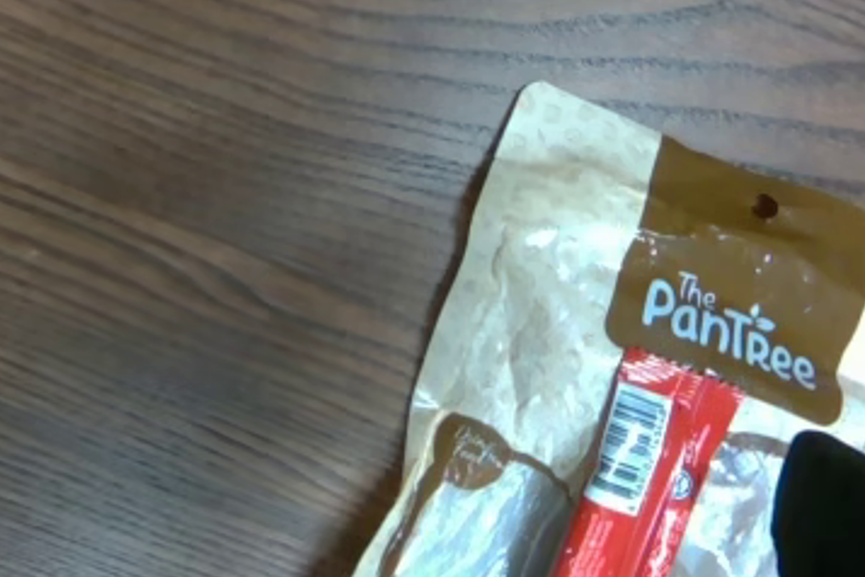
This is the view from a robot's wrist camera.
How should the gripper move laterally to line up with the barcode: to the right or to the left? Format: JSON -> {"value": "right"}
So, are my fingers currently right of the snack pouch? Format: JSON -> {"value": false}
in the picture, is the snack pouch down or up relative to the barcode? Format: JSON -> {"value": "up"}
